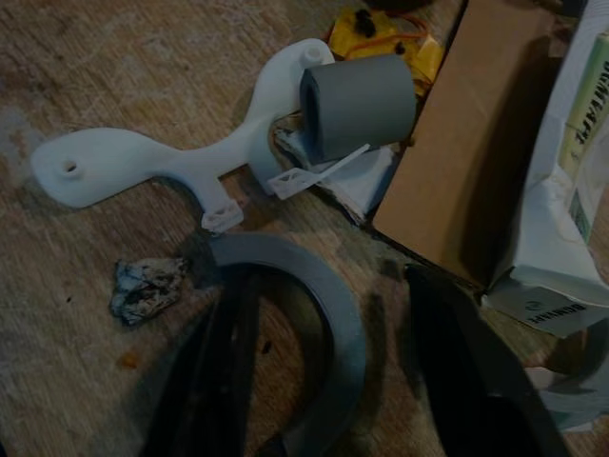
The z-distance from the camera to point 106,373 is eleven centimetres.
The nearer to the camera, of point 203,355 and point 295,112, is point 203,355.
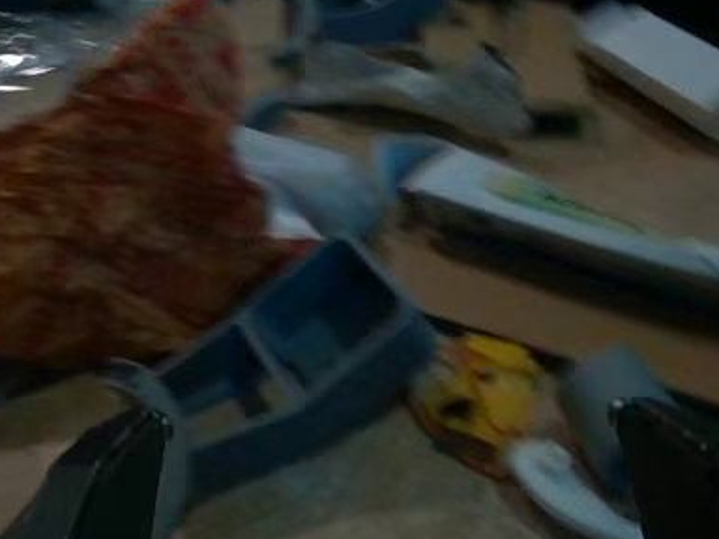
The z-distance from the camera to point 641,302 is twenty-six centimetres.
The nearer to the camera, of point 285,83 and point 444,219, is point 444,219.
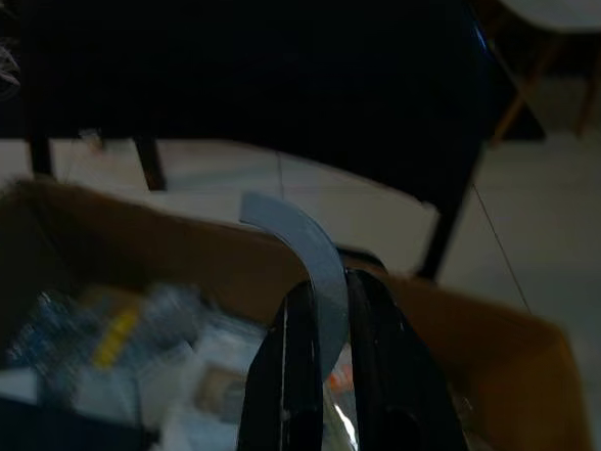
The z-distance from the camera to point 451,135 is thirty-six centimetres.
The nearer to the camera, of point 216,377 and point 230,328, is point 216,377.
